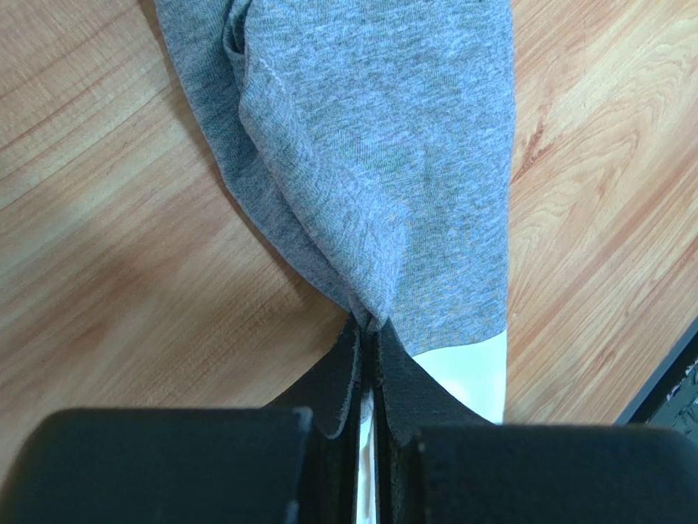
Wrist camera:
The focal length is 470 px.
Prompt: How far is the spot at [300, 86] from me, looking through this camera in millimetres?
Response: Somewhere near 109 mm.

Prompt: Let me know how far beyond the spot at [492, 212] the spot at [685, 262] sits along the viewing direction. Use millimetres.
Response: The spot at [685, 262] sits 119 mm further back.

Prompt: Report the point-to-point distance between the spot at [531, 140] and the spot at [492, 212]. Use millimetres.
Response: They're about 41 mm apart.

